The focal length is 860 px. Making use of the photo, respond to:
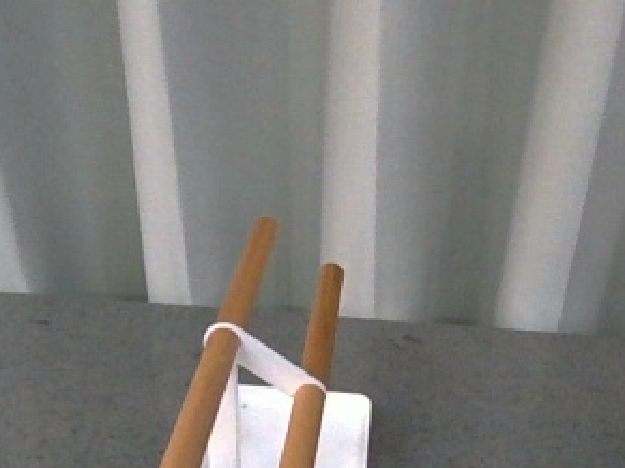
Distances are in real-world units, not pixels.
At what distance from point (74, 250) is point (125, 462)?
0.255 meters

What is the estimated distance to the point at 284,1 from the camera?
0.609 m

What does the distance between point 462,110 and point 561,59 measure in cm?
7.8

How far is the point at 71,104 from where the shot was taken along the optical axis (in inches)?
26.12

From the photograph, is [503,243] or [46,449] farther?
[503,243]

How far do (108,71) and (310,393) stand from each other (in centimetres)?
34.7

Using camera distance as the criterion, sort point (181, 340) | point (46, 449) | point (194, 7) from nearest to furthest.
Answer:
point (46, 449), point (194, 7), point (181, 340)

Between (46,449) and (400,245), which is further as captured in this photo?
(400,245)

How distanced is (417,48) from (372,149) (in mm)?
74

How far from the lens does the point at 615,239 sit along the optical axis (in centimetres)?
64.3

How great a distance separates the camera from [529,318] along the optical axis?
2.183ft

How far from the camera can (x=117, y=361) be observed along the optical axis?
0.618 meters

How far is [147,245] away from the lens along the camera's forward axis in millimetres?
681

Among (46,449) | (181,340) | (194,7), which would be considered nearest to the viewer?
(46,449)

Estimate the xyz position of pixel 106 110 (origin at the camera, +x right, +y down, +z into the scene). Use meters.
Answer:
(-0.153, -0.090, 0.658)

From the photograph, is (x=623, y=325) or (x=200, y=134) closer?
(x=200, y=134)

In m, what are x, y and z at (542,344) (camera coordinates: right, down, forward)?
(0.179, 0.086, 0.658)

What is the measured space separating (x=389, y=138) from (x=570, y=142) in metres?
0.124

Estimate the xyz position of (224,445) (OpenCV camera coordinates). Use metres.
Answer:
(-0.045, 0.108, 0.431)

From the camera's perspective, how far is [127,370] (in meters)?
0.609

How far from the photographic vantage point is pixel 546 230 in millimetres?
624

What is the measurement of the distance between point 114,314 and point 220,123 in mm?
174

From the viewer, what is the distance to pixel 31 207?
680 mm
